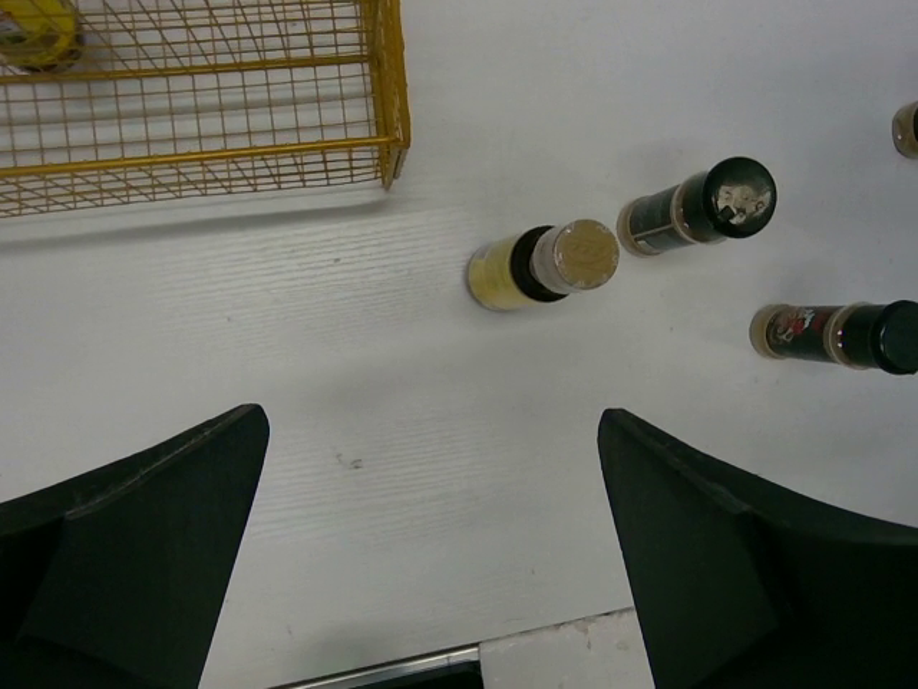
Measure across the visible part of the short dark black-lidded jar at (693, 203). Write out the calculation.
True size ≈ 3.6 cm
Opposite edges: (684, 181), (711, 243)
Size in the image = √((711 - 684)² + (243 - 181)²) = 68 px
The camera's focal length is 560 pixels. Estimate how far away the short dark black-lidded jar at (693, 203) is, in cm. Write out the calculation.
Distance = focal length · true size / size in the image = 560 · 3.6 / 68 = 29.6 cm
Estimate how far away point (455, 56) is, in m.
0.353
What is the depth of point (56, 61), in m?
0.277
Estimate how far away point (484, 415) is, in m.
0.371
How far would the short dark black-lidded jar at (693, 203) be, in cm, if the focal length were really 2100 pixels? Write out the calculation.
Distance = focal length · true size / size in the image = 2100 · 3.6 / 68 = 111.2 cm
